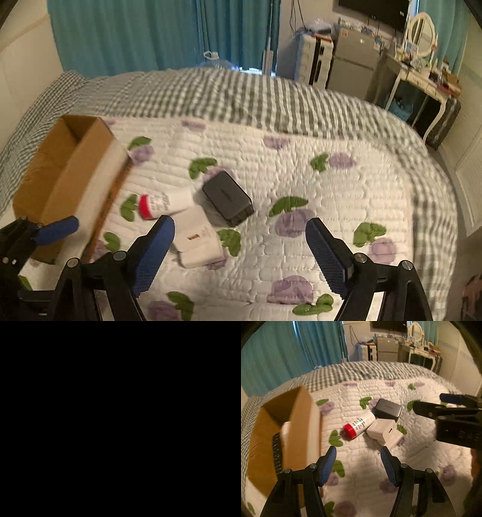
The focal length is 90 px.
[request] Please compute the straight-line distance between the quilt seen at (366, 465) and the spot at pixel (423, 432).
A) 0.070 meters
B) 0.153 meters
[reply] B
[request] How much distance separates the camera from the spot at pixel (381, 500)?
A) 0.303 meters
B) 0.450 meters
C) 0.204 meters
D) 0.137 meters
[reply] D
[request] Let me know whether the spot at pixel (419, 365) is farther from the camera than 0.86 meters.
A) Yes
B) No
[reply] A
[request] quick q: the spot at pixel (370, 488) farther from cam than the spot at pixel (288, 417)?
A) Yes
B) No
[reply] B
